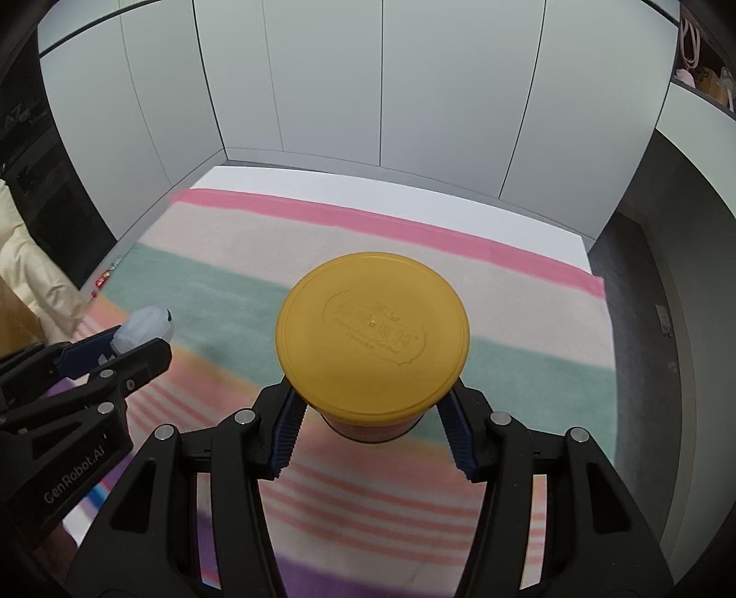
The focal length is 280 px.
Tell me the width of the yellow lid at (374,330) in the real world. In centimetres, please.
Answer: It measures about 5.6cm.
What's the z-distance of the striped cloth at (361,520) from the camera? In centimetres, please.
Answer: Around 13.2cm.
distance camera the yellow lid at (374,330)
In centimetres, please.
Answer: The camera is 7.9cm from the yellow lid at (374,330).
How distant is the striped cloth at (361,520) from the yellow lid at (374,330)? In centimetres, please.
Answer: It comes to 14.0cm.
